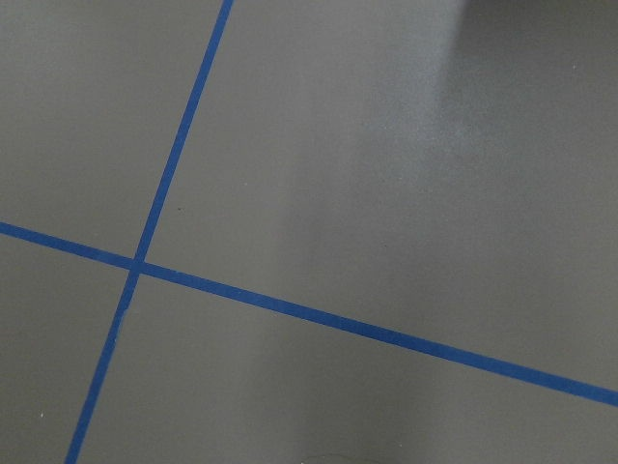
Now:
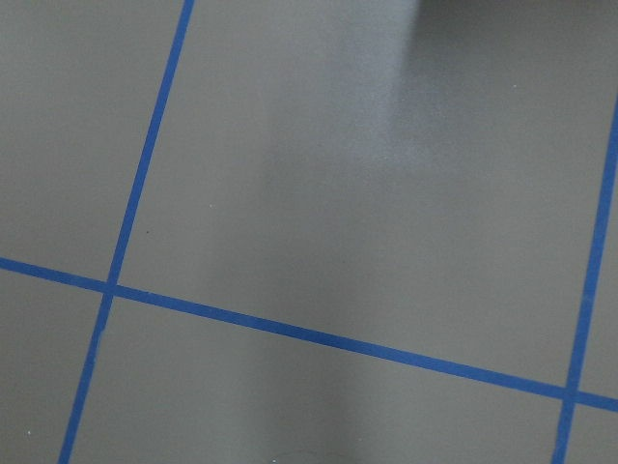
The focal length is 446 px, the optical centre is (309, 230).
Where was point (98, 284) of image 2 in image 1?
[125, 261]
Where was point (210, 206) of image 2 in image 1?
[247, 182]
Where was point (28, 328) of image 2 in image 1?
[49, 304]
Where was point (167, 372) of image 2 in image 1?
[191, 359]
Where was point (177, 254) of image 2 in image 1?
[209, 232]
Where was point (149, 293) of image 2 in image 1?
[177, 272]
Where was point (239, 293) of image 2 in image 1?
[273, 275]
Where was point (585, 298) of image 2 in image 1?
out of view
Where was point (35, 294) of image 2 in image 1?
[59, 269]
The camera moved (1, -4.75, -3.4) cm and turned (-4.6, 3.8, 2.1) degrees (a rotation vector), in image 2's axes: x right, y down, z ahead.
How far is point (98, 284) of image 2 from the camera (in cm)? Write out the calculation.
In image 1: (125, 261)
Lens distortion: small
With the camera's turn undone = (125, 261) rotated by (4.6, -3.8, -2.1) degrees = (91, 233)
Parallax in y = 233 - 284 = -51 px
Pixels from centre = 233 - 230 = 3 px
Depth = (focal length * move down - pixels from centre * move ahead) / parallax = (446 * (-4.75) - 3 * (-3.4)) / (-51) = (-2118.5 - (-10.2)) / (-51) = -2108.3 / (-51) = 41.3 cm
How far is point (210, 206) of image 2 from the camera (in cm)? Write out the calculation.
In image 1: (247, 182)
Lens distortion: small
With the camera's turn undone = (247, 182) rotated by (4.6, -3.8, -2.1) degrees = (213, 148)
Parallax in y = 148 - 206 = -58 px
Pixels from centre = 148 - 230 = -82 px
Depth = (focal length * move down - pixels from centre * move ahead) / parallax = (446 * (-4.75) - (-82) * (-3.4)) / (-58) = (-2118.5 - 278.8) / (-58) = -2397.3 / (-58) = 41.3 cm
